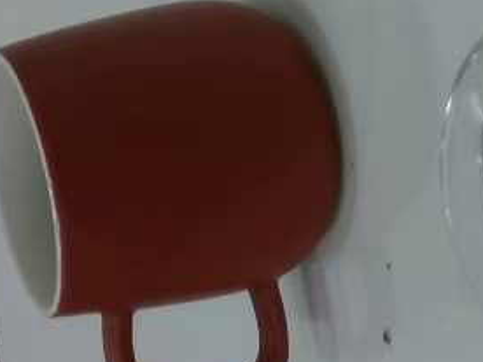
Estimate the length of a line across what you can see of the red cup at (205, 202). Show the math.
Actual size ≈ 10.8 cm
Opposite edges: (11, 248), (339, 171)
Apparent size = √((339 − 11)² + (248 − 171)²) = 337 px
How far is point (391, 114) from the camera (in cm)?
29.5
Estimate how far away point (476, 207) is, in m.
0.270
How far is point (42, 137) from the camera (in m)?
0.276
